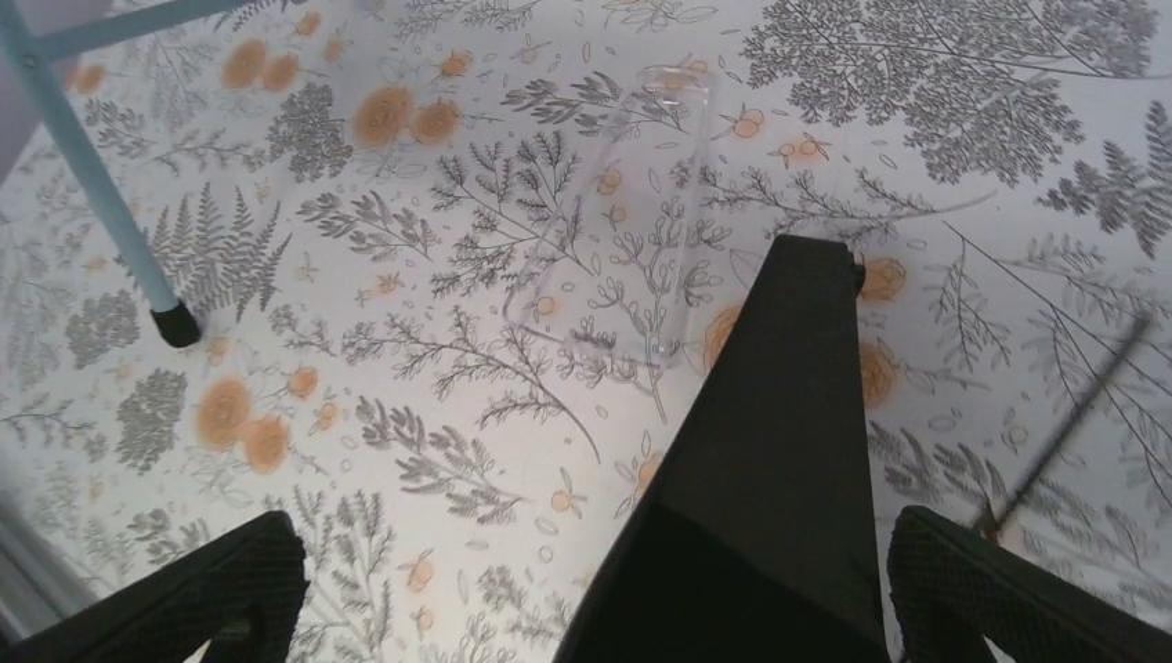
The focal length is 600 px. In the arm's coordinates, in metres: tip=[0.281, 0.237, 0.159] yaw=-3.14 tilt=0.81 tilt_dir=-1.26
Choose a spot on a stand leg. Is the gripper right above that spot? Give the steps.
Stand leg: at (96, 187)
Where the gripper would land: (724, 540)
Offset right in the picture ≈ -0.282 m
Offset up in the picture ≈ 0.163 m
Picture right, in the arm's axes = (cos(yaw), sin(yaw)) = (cos(-3.14), sin(-3.14)) = (-1.000, -0.002)
Picture up, in the arm's axes = (-sin(yaw), cos(yaw)) = (0.002, -1.000)
Move = offset right × picture right + offset up × picture up = -0.282 × (-1.000, -0.002) + 0.163 × (0.002, -1.000) = (0.282, -0.162) m
New position = tip + move = (0.281, 0.237) + (0.282, -0.162) = (0.563, 0.075) m
Distance to move = √(0.282² + (-0.162)²) = 0.325 m
Lined up (within 0.02 m)? 0.325 ≥ 0.02, so no
